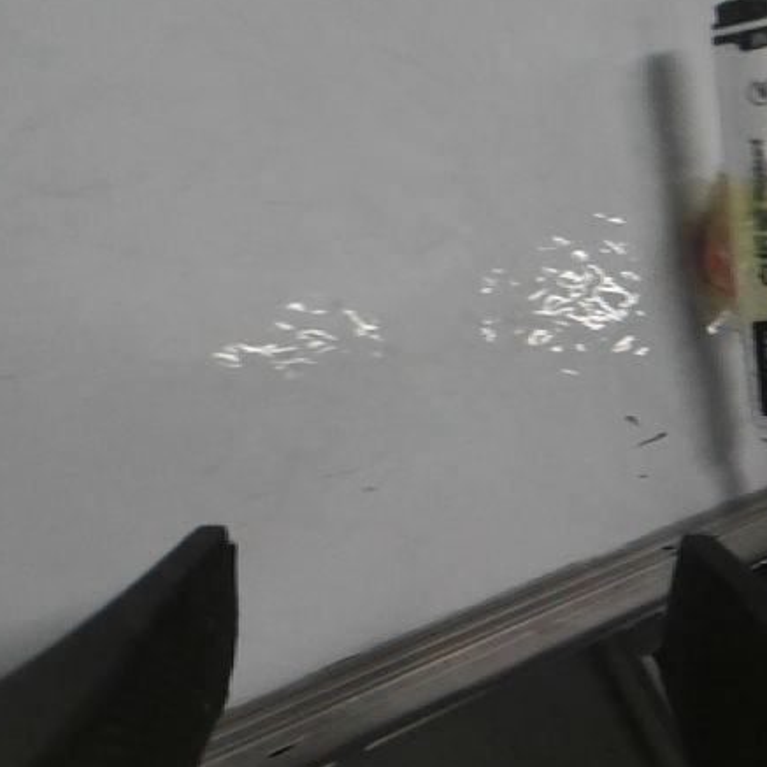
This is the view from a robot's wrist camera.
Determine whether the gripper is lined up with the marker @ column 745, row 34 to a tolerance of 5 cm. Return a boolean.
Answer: False
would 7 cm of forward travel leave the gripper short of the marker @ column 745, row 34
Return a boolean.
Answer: True
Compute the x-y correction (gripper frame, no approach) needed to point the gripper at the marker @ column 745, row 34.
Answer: 6.9 cm right, then 6.8 cm up
